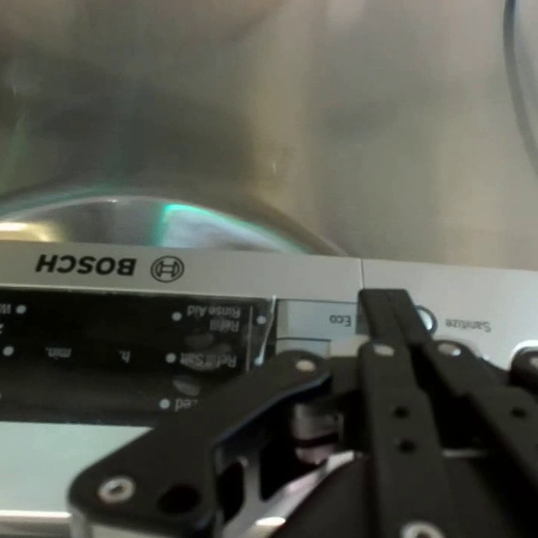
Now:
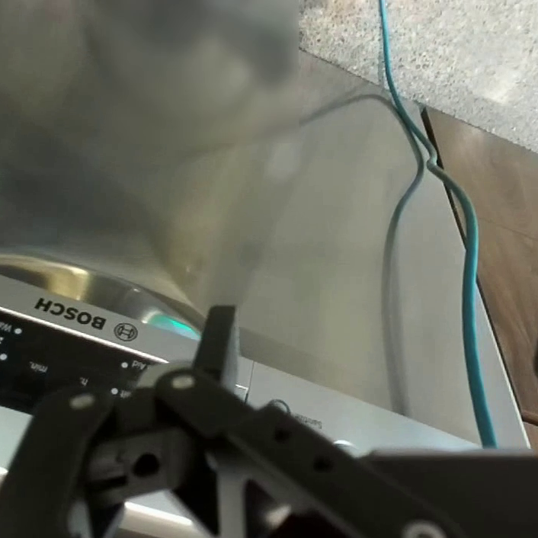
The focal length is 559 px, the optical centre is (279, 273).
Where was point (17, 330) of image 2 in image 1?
[20, 308]
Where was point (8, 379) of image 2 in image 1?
[22, 381]
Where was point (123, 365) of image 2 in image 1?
[174, 317]
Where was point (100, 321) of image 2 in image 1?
[128, 263]
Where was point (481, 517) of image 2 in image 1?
on the gripper
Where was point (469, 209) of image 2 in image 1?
out of view
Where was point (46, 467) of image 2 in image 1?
on the gripper
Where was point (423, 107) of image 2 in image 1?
out of view
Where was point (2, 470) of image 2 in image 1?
[41, 512]
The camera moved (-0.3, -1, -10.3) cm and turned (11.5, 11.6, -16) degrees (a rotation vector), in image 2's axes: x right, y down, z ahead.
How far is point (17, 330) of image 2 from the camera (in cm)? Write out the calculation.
Same point in image 1: (20, 308)
Lens distortion: small
Corrected for the turn = (20, 308) rotated by (-11.5, -11.6, 16) degrees = (-157, 332)
Parallax in x = -157 - 17 = -174 px
Pixels from centre = -157 - 279 = -436 px
Depth = (focal length * move right - pixels from centre * move ahead) / parallax = (559 * (-0.3) - (-436) * (-10.3)) / (-174) = (-167.7 - 4490.8) / (-174) = -4658.5 / (-174) = 26.8 cm
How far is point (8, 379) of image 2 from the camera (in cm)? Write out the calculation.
Same point in image 1: (22, 381)
Lens distortion: small
Corrected for the turn = (22, 381) rotated by (-11.5, -11.6, 16) degrees = (-192, 416)
Parallax in x = -192 - 8 = -200 px
Pixels from centre = -192 - 279 = -471 px
Depth = (focal length * move right - pixels from centre * move ahead) / parallax = (559 * (-0.3) - (-471) * (-10.3)) / (-200) = (-167.7 - 4851.3) / (-200) = -5019 / (-200) = 25.1 cm
